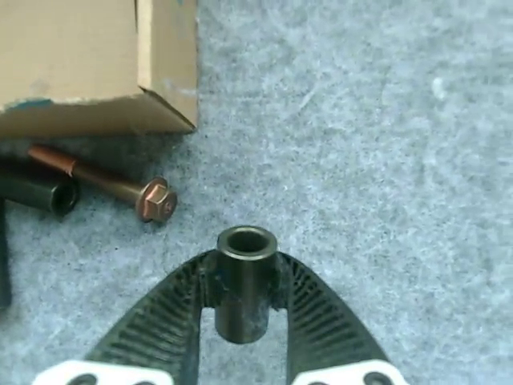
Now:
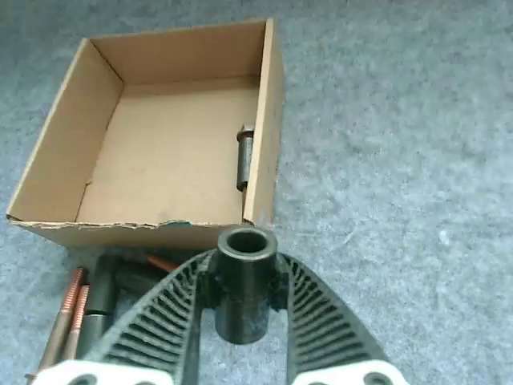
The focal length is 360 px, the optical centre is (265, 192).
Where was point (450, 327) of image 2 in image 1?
[437, 207]
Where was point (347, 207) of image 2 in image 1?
[304, 53]
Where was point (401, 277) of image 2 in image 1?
[377, 149]
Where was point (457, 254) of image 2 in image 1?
[453, 110]
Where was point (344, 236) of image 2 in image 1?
[301, 97]
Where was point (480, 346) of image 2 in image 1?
[472, 226]
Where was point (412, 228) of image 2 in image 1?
[395, 78]
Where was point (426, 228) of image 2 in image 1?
[413, 76]
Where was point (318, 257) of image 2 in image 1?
[267, 129]
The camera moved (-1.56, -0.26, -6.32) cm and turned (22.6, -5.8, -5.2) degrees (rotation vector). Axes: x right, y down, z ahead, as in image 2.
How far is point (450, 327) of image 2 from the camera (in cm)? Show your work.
In image 1: (437, 207)
Lens distortion: small
Without the rotation = (437, 207) rotated by (-22.6, 5.8, 5.2) degrees = (499, 387)
Disparity in y = 387 - 327 = 60 px
Pixels from centre = 387 - 192 = 195 px
Depth = (focal length * move down - pixels from centre * move ahead) / disparity = (360 * (-0.26) - 195 * (-6.32)) / 60 = (-93.6 - (-1232.4)) / 60 = 1138.8 / 60 = 19.0 cm
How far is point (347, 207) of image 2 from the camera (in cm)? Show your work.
In image 1: (304, 53)
Lens distortion: small
Without the rotation = (304, 53) rotated by (-22.6, 5.8, 5.2) degrees = (344, 206)
Disparity in x = 344 - 347 = -3 px, too small to triangulate
Estimated depth ≈ 23.1 cm
